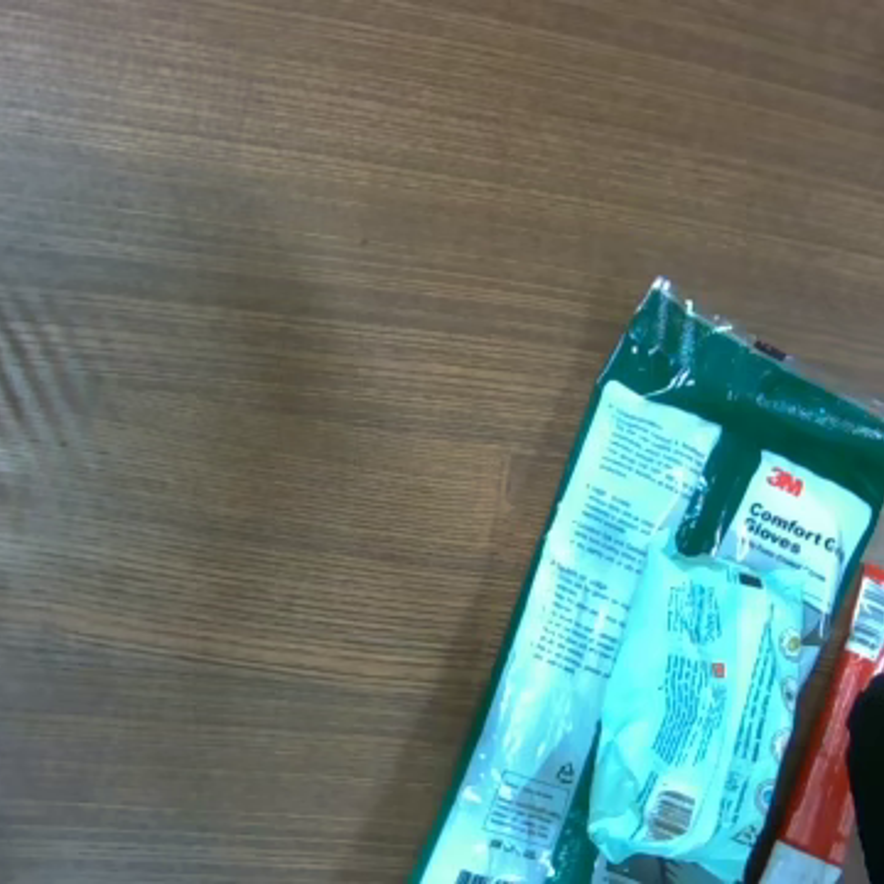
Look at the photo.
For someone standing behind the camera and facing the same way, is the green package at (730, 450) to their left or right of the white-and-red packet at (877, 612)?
left
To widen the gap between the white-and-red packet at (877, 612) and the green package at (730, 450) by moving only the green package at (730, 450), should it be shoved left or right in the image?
left
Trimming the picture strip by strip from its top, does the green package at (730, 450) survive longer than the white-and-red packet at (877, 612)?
no
